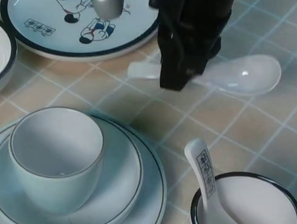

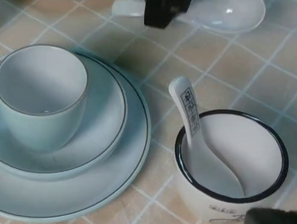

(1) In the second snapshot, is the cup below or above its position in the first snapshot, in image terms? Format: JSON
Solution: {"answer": "above"}
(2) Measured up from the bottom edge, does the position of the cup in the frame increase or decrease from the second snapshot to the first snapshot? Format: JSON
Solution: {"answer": "decrease"}
